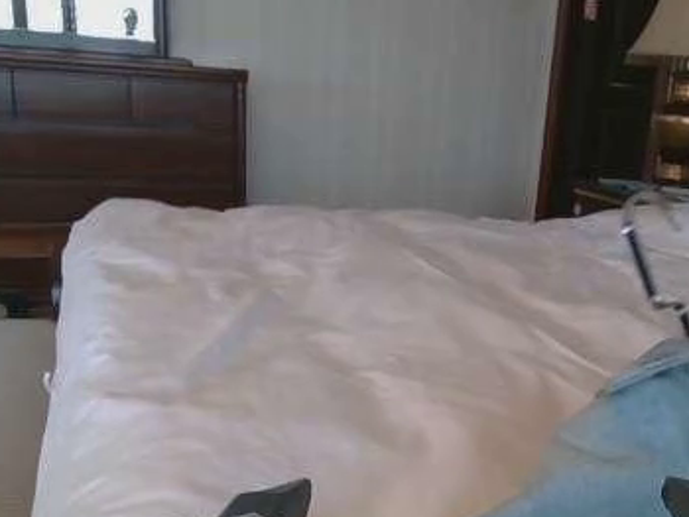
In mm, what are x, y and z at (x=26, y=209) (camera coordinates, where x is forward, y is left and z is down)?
(2806, 1065, -160)

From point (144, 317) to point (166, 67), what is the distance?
219.5 cm

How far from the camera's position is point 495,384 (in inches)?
26.24

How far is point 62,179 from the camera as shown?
2.822 m

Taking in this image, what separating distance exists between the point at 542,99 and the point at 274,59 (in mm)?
1335

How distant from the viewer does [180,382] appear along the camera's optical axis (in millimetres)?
654

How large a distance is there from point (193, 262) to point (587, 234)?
87.4 centimetres

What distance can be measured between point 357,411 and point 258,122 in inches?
116.95

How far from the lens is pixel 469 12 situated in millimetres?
3635

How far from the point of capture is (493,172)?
384.8 centimetres

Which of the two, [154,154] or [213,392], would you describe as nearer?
[213,392]

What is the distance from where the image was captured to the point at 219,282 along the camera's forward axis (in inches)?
38.79

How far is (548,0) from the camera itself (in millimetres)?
3738

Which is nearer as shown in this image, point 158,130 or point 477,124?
point 158,130

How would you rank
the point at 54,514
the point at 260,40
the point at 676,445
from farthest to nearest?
the point at 260,40 > the point at 54,514 > the point at 676,445

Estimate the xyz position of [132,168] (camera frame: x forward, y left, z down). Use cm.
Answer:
(288.2, 73.3, -31.3)

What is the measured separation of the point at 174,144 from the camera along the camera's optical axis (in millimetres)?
2912

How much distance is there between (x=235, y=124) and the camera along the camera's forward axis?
2.958 m

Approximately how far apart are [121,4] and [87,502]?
9.885 ft

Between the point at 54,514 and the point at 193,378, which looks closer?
the point at 54,514

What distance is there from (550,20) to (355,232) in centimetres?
287.2

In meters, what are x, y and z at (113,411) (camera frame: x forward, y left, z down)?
(0.595, 0.170, 0.115)

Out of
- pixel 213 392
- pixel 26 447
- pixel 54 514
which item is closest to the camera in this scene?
pixel 54 514
